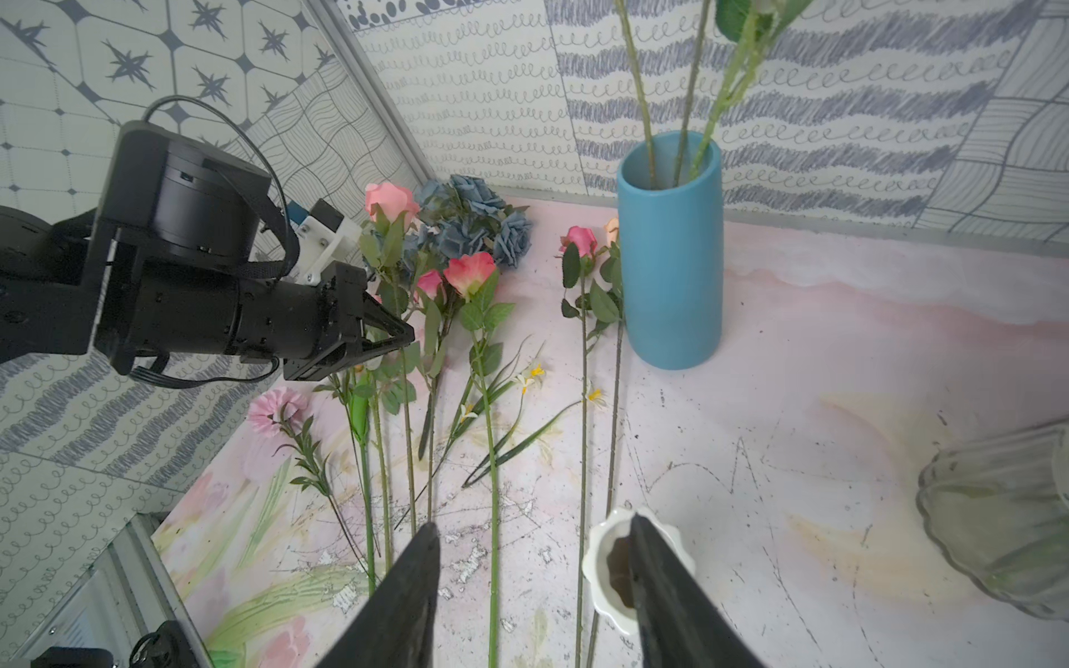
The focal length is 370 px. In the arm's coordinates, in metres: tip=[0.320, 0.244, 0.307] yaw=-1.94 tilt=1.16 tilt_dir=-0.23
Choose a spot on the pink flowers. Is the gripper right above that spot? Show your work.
Pink flowers: at (469, 271)
Going straight down, the gripper lands at: (602, 591)
Gap right in the image ≈ -0.158 m
Gap up in the image ≈ 0.357 m
Image right, in the arm's axes = (cos(yaw), sin(yaw)) = (cos(-1.94), sin(-1.94)) = (-0.361, -0.933)
Image up, in the arm's axes = (-sin(yaw), cos(yaw)) = (0.933, -0.361)
Move = gap right · image right + gap up · image up = -0.158 · (-0.361, -0.933) + 0.357 · (0.933, -0.361) = (0.390, 0.019) m
Goal = tip + move = (0.320, 0.244) + (0.390, 0.019) = (0.710, 0.263) m
Distance to move = √(0.390² + 0.019²) = 0.390 m
Lined up (within 0.02 m)? 0.390 ≥ 0.02, so no
